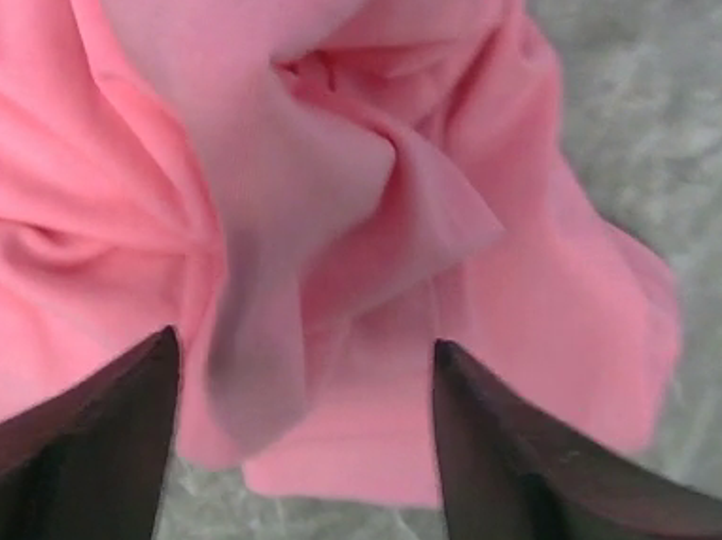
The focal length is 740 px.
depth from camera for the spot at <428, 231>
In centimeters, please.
Approx. 17.1 cm
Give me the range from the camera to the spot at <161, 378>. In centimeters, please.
Approx. 13.3 cm
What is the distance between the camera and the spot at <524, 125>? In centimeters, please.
Approx. 22.7 cm
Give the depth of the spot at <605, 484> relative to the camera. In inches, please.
Approx. 3.1 in
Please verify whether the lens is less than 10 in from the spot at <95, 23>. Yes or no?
Yes
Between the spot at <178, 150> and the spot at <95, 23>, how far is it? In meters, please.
Approx. 0.034 m
